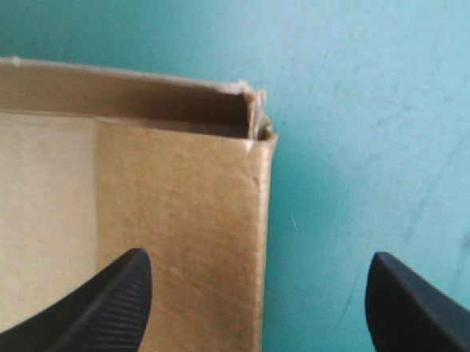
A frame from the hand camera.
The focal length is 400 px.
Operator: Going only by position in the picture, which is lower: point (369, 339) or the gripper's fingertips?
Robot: point (369, 339)
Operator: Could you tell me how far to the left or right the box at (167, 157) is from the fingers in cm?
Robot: 3.2 centimeters to the left
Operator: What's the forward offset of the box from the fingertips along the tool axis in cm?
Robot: around 3.0 centimeters
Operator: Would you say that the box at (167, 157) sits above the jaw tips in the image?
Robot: yes
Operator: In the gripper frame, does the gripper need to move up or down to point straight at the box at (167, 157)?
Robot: up
